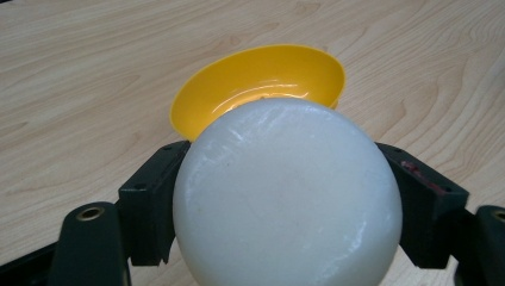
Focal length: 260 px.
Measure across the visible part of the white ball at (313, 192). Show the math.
Physical size ≈ 6.4 cm
Opposite edges: (175, 192), (398, 192)
Apparent size = 398 − 175 = 223 px
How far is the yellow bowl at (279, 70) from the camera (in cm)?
18.5
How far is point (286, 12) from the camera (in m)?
0.305
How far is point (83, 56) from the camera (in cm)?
25.5
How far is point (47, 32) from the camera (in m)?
0.267
